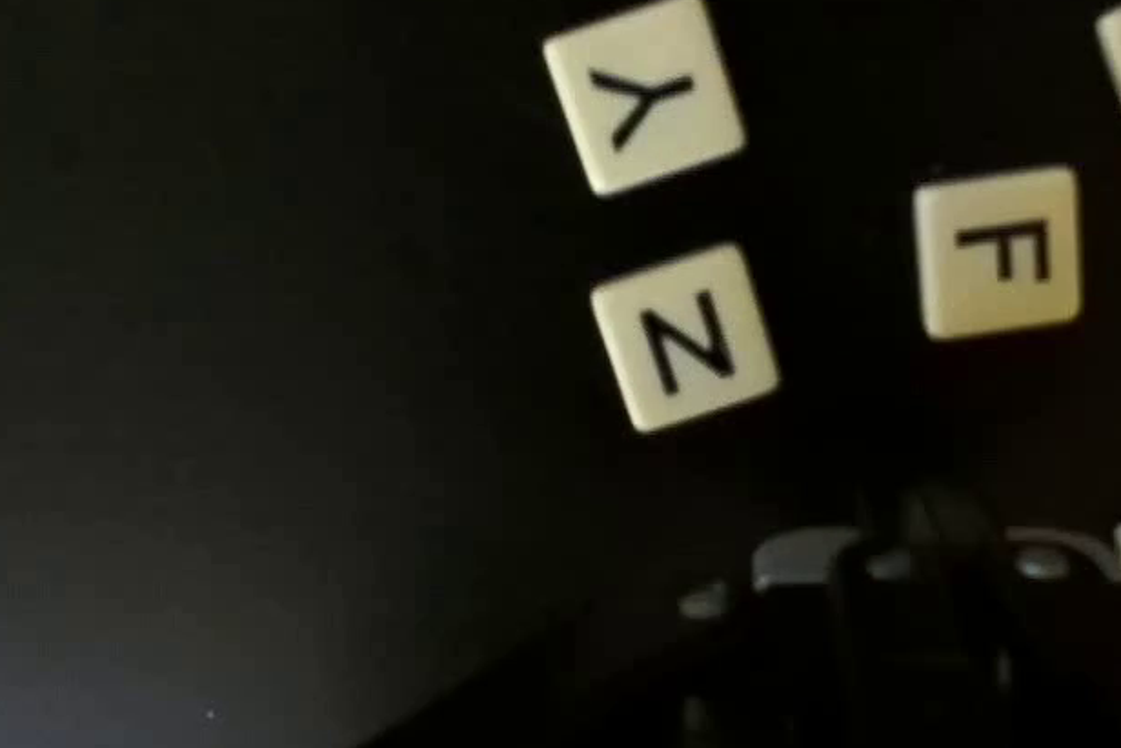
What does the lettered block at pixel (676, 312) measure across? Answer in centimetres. 2 cm
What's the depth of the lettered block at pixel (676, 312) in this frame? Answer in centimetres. 16 cm
